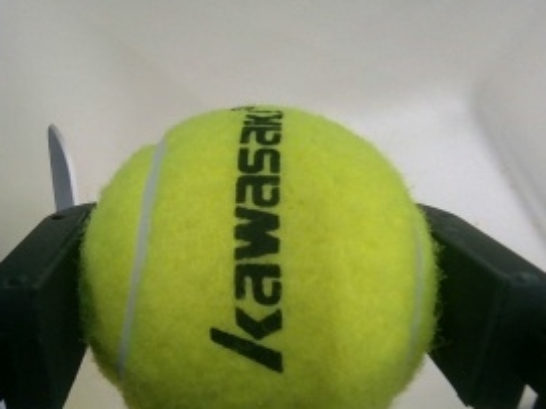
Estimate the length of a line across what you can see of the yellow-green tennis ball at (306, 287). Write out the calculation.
Physical span ≈ 6.3 cm
Opposite edges: (83, 287), (434, 287)
Apparent span = 434 − 83 = 351 px
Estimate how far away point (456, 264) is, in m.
0.083
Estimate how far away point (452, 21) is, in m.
0.234
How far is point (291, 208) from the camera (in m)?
0.071
